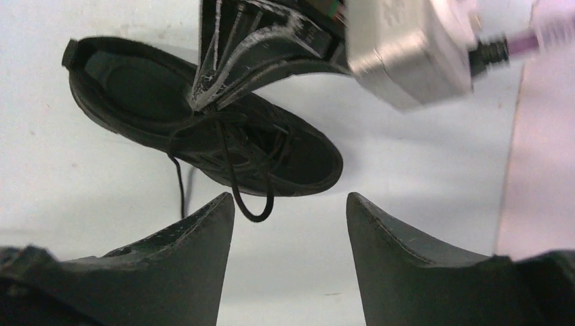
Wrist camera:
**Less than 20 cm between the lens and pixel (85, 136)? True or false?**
false

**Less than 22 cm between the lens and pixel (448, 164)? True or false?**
false

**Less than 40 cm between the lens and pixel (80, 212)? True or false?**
true

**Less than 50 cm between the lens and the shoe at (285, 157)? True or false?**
true

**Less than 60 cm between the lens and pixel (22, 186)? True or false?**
true

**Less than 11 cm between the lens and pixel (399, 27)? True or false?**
true

